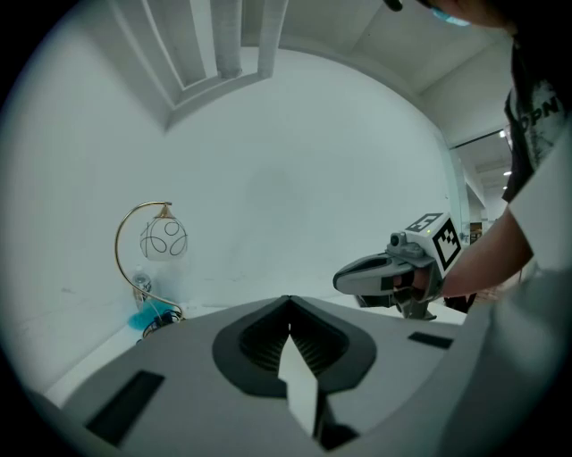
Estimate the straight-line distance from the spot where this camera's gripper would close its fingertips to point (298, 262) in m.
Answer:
0.460

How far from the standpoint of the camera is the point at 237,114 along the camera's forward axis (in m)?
0.510

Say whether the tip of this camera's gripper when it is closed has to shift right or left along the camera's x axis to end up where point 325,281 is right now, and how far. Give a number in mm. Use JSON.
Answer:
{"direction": "right", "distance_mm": 174}

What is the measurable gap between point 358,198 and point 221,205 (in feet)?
2.070

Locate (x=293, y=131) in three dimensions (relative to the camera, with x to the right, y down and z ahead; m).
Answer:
(0.034, -0.459, 0.555)

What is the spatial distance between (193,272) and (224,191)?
35.9 cm

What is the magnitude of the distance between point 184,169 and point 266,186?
37.1 centimetres

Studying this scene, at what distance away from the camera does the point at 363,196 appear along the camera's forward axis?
0.619 meters

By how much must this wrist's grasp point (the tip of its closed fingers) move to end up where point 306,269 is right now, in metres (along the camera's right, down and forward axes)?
(0.078, 0.123, 0.455)

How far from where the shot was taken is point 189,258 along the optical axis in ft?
1.553

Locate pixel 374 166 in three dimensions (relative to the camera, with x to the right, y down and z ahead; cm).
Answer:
(49.8, -35.1, 63.9)

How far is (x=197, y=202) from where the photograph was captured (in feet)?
1.587

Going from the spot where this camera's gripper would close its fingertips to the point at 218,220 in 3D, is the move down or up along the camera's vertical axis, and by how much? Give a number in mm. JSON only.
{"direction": "up", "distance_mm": 84}

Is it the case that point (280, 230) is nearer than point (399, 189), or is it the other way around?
point (280, 230)

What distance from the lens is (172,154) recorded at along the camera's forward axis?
45.5 cm

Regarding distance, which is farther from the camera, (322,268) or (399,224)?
(399,224)

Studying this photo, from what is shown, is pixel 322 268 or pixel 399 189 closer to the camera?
pixel 322 268

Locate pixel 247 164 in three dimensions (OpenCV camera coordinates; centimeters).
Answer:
(-16.3, -26.7, 52.0)

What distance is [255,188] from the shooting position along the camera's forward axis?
0.526 meters

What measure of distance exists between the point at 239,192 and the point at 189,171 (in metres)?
0.242

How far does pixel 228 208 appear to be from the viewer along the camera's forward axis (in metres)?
0.508

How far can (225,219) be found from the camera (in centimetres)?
50.6

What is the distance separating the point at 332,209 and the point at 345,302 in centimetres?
42.9

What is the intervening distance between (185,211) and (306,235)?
51.1 centimetres

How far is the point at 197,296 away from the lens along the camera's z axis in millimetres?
474
